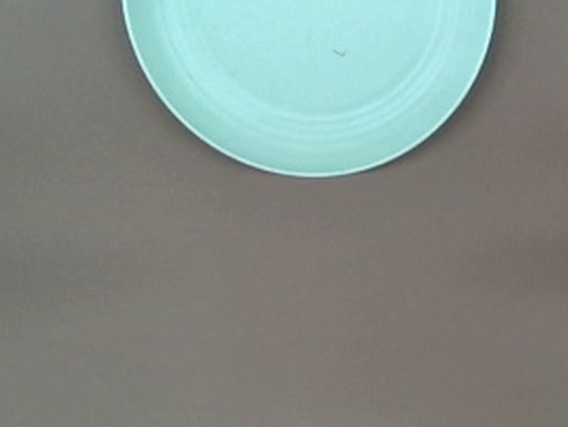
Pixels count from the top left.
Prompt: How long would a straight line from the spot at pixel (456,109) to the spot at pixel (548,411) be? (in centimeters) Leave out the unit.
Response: 23.7

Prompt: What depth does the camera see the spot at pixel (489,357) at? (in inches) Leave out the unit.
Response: 22.4

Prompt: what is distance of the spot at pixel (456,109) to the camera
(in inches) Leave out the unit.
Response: 20.3

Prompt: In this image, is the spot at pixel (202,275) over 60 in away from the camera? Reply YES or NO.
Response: NO.

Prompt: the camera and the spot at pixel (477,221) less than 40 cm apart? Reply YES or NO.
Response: NO.

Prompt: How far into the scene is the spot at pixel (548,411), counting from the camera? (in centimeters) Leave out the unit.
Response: 57.7

